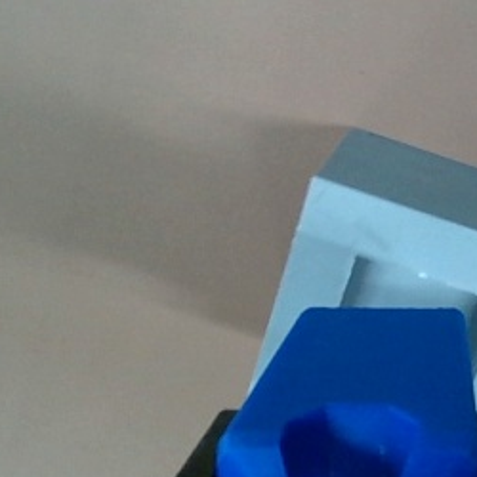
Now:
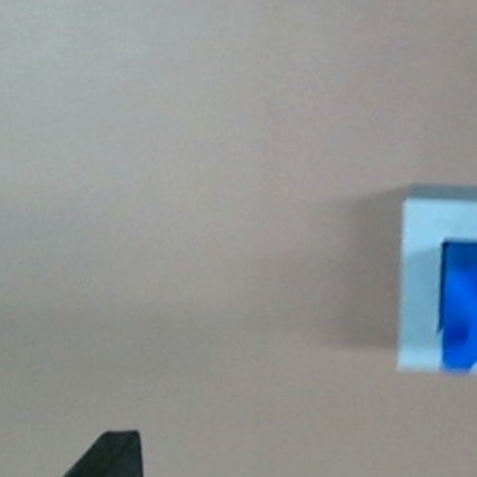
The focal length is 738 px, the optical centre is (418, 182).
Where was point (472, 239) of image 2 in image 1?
[402, 265]
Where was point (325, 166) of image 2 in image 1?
[231, 50]
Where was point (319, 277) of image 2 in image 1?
[178, 207]
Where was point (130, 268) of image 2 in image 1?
out of view
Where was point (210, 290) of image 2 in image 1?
[15, 173]
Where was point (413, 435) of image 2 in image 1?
hidden
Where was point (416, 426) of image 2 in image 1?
hidden
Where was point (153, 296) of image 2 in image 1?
out of view
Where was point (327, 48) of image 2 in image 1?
out of view
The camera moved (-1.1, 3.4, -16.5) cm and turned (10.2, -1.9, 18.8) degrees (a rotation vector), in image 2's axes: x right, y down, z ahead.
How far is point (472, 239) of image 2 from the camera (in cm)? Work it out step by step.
Match in image 1: (402, 265)
Lens distortion: small
Without the rotation = (402, 265) rotated by (-10.2, 1.9, -18.8) degrees = (477, 397)
Parallax in y = 397 - 239 = 158 px
Pixels from centre = 397 - 182 = 215 px
Depth = (focal length * move down - pixels from centre * move ahead) / parallax = (738 * 3.4 - 215 * (-16.5)) / 158 = (2509.2 - (-3547.5)) / 158 = 6056.7 / 158 = 38.3 cm
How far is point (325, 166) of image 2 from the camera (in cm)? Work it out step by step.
Match in image 1: (231, 50)
Lens distortion: small
Without the rotation = (231, 50) rotated by (-10.2, 1.9, -18.8) degrees = (247, 243)
Parallax in x = 247 - 325 = -78 px
Pixels from centre = 247 - 418 = -171 px
Depth = (focal length * move right - pixels from centre * move ahead) / parallax = (738 * (-1.1) - (-171) * (-16.5)) / (-78) = (-811.8 - 2821.5) / (-78) = -3633.3 / (-78) = 46.6 cm
